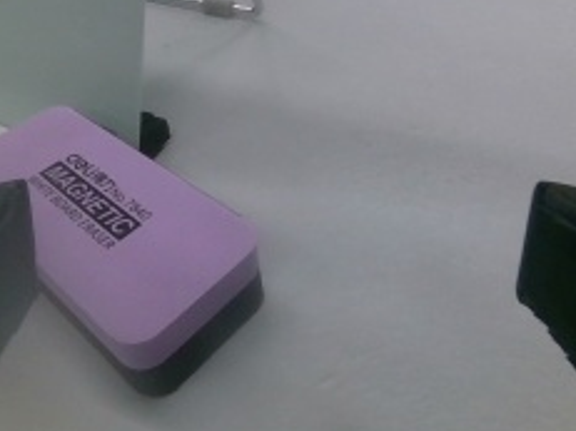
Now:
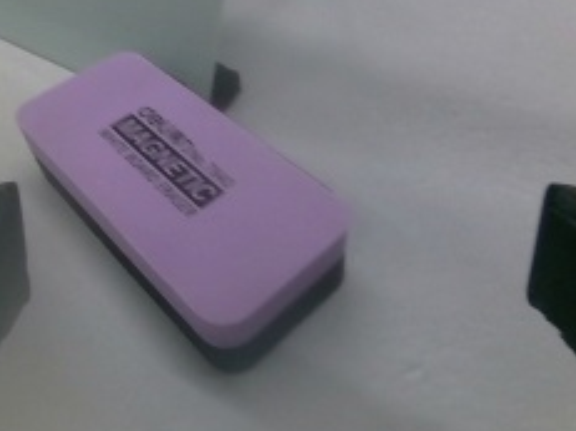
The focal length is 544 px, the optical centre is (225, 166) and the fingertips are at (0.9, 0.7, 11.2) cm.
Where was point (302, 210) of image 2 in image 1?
[213, 234]
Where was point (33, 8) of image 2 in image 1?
out of view
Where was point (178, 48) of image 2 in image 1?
[104, 101]
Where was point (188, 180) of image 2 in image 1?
[108, 216]
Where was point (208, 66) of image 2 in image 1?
[134, 115]
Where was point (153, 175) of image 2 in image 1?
[76, 214]
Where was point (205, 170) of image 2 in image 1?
[125, 206]
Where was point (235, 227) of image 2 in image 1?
[150, 255]
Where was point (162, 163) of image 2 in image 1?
[85, 203]
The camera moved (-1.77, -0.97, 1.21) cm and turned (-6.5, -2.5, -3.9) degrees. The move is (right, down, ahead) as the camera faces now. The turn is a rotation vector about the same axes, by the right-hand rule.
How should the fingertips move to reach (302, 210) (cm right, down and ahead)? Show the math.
In image 1: (213, 234)
Lens distortion: small
Without the rotation = (213, 234) rotated by (6.5, 2.5, 3.9) degrees = (234, 172)
Parallax in x = 234 - 302 = -68 px
Pixels from centre = 234 - 225 = 9 px
Depth = (focal length * move right - pixels from centre * move ahead) / parallax = (544 * (-1.77) - 9 * 1.21) / (-68) = (-962.88 - 10.89) / (-68) = -973.77 / (-68) = 14.3 cm
Right of the camera = (x - centre x) * depth / focal length = (302 - 225) * 14.3 / 544 = 2.0 cm
Down from the camera = (y - centre y) * depth / focal length = (210 - 166) * 14.3 / 544 = 1.2 cm
From the fingertips = (right, down, depth) - fingertips = (2.0, 1.2, 14.3) - (0.9, 0.7, 11.2) = (1.1, 0.5, 3.1) cm
Would closing now pinch that exact spot? no
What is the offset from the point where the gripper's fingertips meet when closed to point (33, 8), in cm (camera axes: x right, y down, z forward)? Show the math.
In image 1: out of view, so can't triangulate
Estimated depth ≈ 24.0 cm
Right of the camera = (x - centre x) * depth / focal length = (33 - 225) * 24.0 / 544 = -8.5 cm
Down from the camera = (y - centre y) * depth / focal length = (8 - 166) * 24.0 / 544 = -7.0 cm
From the fingertips = (right, down, depth) - fingertips = (-8.5, -7.0, 24.0) - (0.9, 0.7, 11.2) = (-9.4, -7.7, 12.8) cm
Would closing now pinch that exact spot? no
